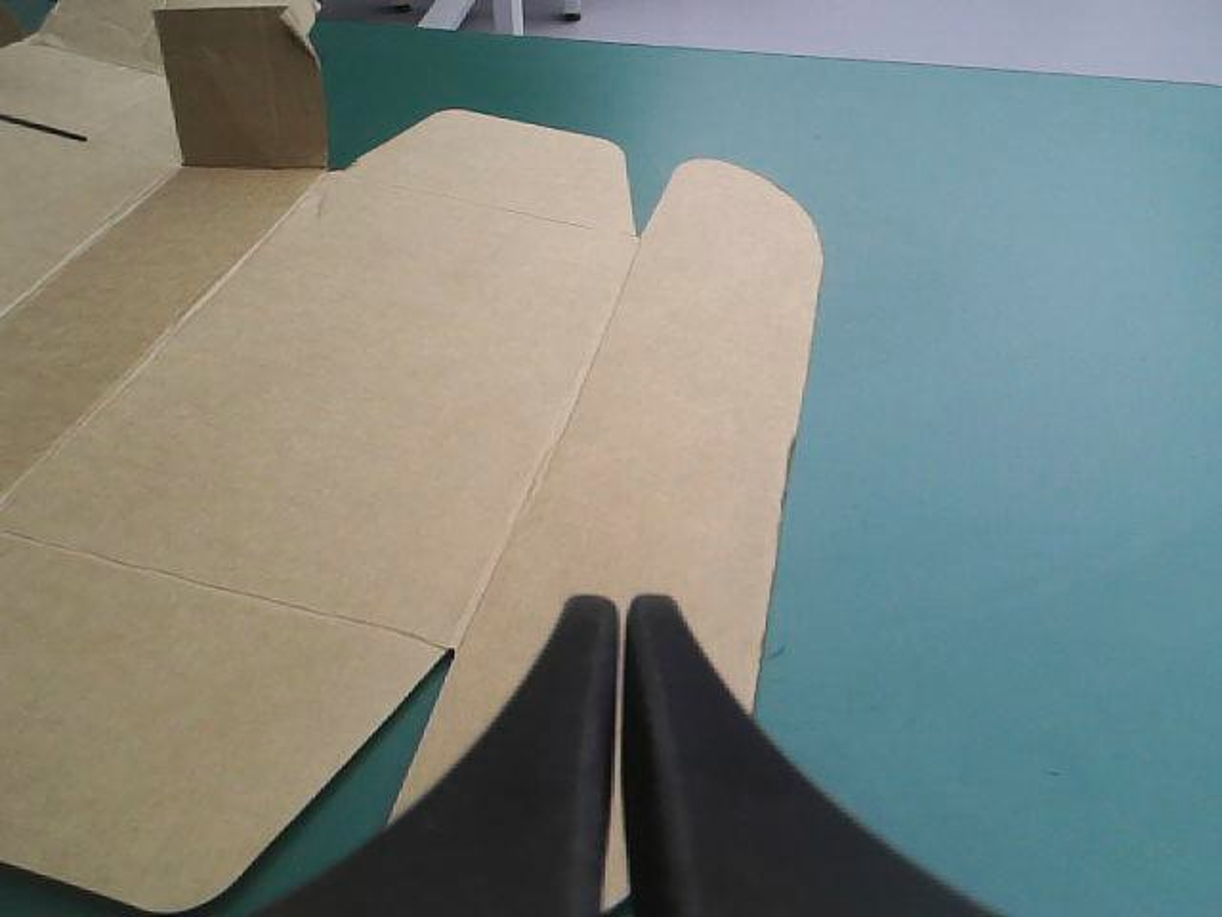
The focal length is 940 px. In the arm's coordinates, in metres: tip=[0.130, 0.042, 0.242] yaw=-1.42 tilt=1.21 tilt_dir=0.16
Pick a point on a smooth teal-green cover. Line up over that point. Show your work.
Smooth teal-green cover: at (995, 673)
Where the gripper would land: below the picture
Gap right in the picture ≈ 0.124 m
Gap up in the picture ≈ 0.109 m
Picture right, in the arm's axes = (cos(yaw), sin(yaw)) = (cos(-1.42), sin(-1.42)) = (0.150, -0.989)
Picture up, in the arm's axes = (-sin(yaw), cos(yaw)) = (0.989, 0.150)
Move = gap right * picture right + gap up * picture up = 0.124 * (0.150, -0.989) + 0.109 * (0.989, 0.150) = (0.126, -0.106) m
New position = tip + move = (0.130, 0.042) + (0.126, -0.106) = (0.256, -0.064) m
Distance to move = sqrt(0.126^2 + (-0.106)^2) = 0.165 m
Lined up to begin with (within 0.02 m)? 0.165 >= 0.02, so no
